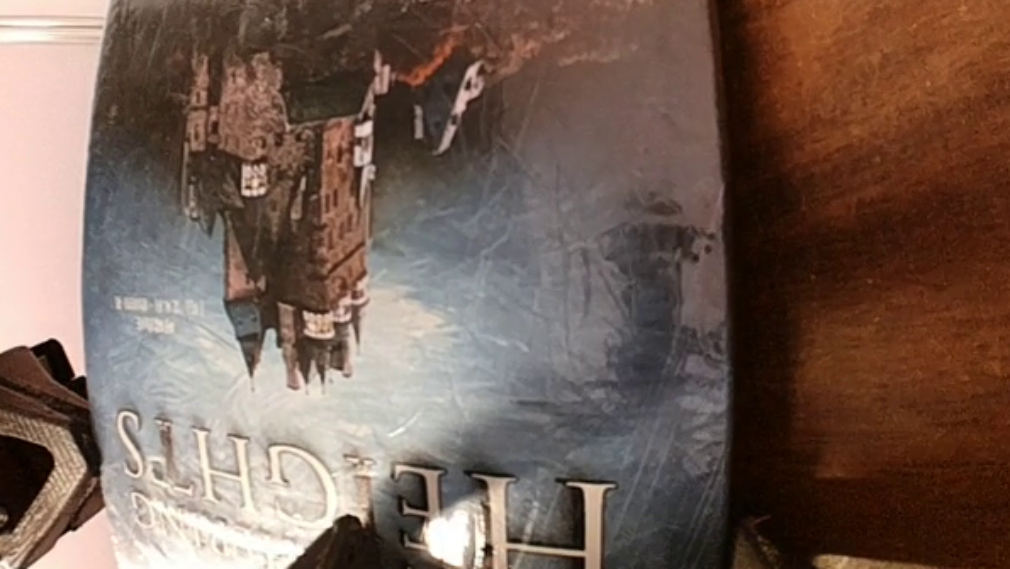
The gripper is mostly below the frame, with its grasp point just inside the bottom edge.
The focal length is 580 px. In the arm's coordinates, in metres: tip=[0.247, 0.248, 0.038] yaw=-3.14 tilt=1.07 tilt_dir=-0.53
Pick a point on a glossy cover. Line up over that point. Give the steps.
Glossy cover: pixel (406, 276)
Spot straight below the gripper: (547, 548)
Offset right in the image ≈ -0.011 m
Offset up in the image ≈ 0.049 m
Image right, in the arm's axes = (cos(yaw), sin(yaw)) = (cos(-3.14), sin(-3.14)) = (-1.000, -0.002)
Image up, in the arm's axes = (-sin(yaw), cos(yaw)) = (0.002, -1.000)
Move = offset right × image right + offset up × image up = -0.011 × (-1.000, -0.002) + 0.049 × (0.002, -1.000) = (0.011, -0.049) m
New position = tip + move = (0.247, 0.248) + (0.011, -0.049) = (0.258, 0.199) m
Length of the move = √(0.011² + (-0.049)²) = 0.050 m
Lined up before the move (within 0.02 m)? 0.050 ≥ 0.02, so no
